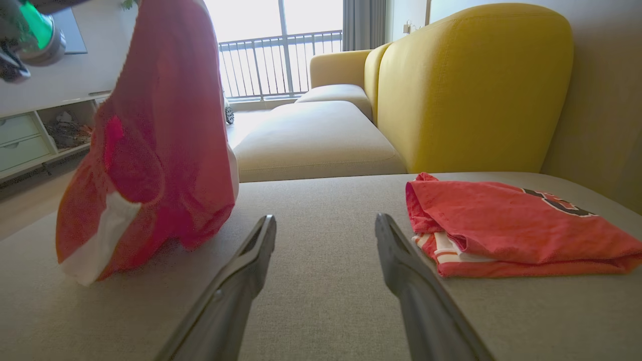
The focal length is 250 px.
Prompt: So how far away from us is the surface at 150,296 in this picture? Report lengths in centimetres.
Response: 25.5

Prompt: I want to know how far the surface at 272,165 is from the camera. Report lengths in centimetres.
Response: 71.0

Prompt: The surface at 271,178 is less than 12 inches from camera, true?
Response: No.

